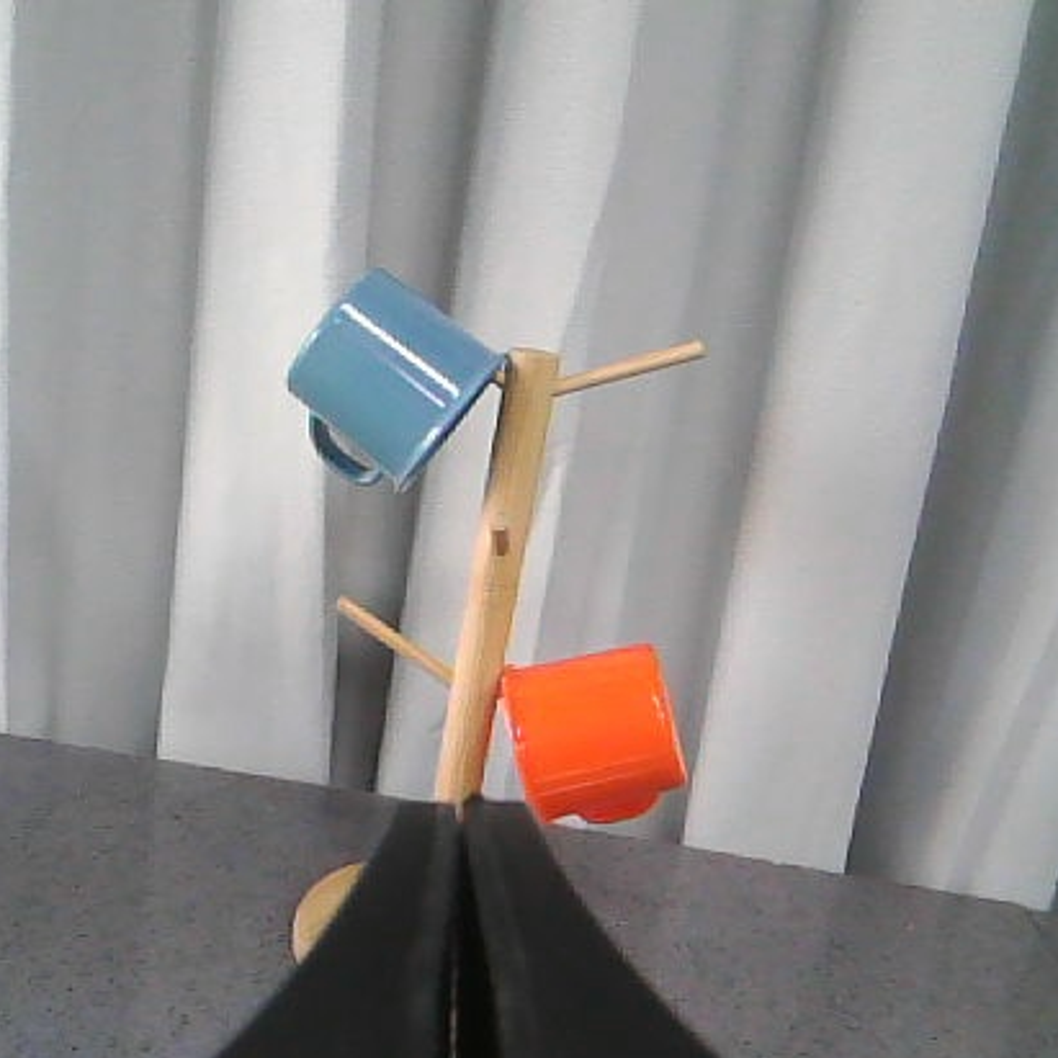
i need the depth for the cup @ x=387, y=374
Answer: around 50.5 cm
Any idea how wide the cup @ x=387, y=374 is?
Answer: around 6.8 cm
